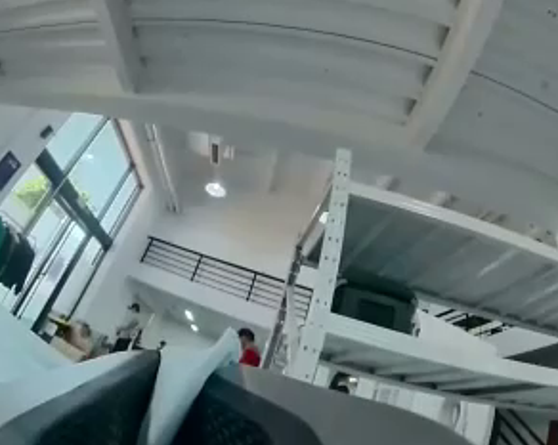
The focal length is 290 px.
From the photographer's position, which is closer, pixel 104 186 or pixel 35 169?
pixel 35 169

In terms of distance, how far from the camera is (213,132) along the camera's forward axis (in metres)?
1.94

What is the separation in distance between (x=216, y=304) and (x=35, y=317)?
12.770 ft

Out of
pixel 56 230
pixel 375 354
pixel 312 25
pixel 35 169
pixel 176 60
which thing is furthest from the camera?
pixel 56 230

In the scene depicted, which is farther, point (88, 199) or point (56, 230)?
point (88, 199)

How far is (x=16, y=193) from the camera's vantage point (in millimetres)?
2787

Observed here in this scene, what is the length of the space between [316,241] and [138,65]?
5.540 feet

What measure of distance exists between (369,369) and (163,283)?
6100 millimetres

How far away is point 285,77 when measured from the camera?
176.6 cm

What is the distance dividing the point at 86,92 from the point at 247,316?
5.76m

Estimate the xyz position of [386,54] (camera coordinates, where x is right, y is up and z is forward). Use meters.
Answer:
(0.650, 0.894, 1.537)

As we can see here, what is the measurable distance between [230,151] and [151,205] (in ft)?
7.96

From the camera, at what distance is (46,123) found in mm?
2748

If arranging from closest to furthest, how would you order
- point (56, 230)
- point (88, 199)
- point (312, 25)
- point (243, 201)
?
point (312, 25), point (56, 230), point (88, 199), point (243, 201)

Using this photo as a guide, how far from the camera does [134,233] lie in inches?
238.43

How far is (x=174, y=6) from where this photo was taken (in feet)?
4.53

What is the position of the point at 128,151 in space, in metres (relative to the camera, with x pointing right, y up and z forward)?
(-3.080, 1.520, 5.389)

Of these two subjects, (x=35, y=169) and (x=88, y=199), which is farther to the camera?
(x=88, y=199)

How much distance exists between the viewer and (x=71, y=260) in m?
4.50

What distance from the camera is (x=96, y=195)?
4741mm

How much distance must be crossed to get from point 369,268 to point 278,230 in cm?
605.0

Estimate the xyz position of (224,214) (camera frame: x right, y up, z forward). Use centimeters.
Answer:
(-136.5, 19.0, 738.3)

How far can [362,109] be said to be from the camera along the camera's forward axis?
1.88 meters
